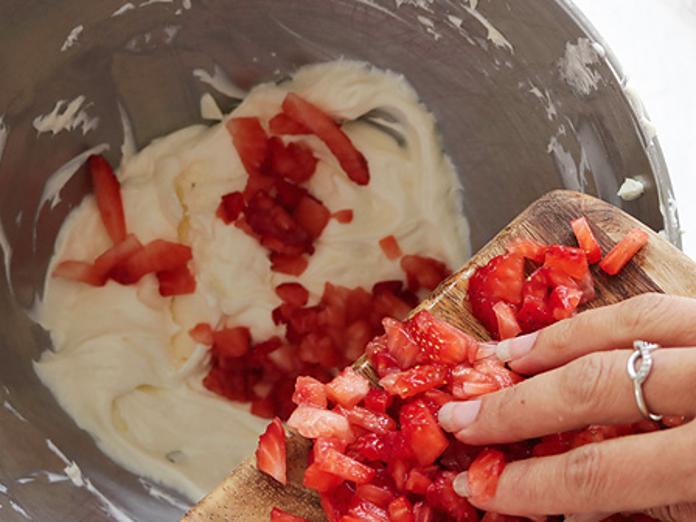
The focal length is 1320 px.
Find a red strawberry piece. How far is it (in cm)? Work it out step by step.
Location: (328, 137)
Edges: (286, 93), (368, 177)
Span in pixels = sqrt((368 - 286)**2 + (177 - 93)**2) = 117 px
Physical span ~ 3.8 cm
Distance = focal length * physical span / span in pixels = 1320 * 3.8 / 117 = 42.9 cm
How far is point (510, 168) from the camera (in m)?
0.401
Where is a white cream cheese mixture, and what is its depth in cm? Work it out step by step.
Location: (233, 275)
Edges: (72, 415), (417, 101)
Span in pixels = sqrt((417 - 72)**2 + (415 - 101)**2) = 466 px
Physical span ~ 15.2 cm
Distance = focal length * physical span / span in pixels = 1320 * 15.2 / 466 = 43.1 cm
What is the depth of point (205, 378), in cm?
43.2
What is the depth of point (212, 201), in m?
0.435
